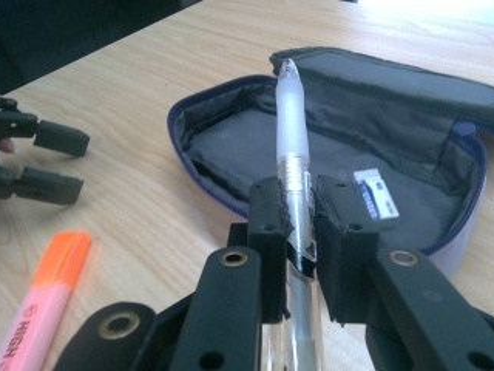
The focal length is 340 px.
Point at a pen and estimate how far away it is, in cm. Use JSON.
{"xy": [25, 345], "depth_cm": 17.8}
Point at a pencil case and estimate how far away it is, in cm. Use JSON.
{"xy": [399, 116], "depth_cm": 24.4}
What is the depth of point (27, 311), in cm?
19.2
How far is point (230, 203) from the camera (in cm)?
20.2
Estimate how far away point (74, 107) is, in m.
0.376
